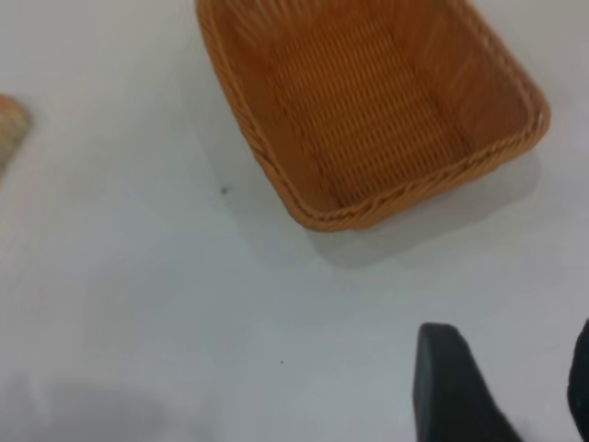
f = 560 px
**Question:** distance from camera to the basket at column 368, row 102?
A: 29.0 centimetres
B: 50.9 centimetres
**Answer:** B

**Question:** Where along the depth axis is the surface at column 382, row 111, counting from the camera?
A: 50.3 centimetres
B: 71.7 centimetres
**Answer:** A

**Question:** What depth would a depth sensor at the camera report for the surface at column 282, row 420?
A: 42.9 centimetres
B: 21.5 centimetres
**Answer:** A

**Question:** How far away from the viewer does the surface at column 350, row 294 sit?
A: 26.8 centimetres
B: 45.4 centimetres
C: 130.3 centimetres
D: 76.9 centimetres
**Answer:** B

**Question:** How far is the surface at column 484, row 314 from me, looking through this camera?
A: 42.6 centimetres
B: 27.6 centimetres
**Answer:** A

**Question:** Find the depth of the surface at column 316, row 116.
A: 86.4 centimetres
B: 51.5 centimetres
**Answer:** B

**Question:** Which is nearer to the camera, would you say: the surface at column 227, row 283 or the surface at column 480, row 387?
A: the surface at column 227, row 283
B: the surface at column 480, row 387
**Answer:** B

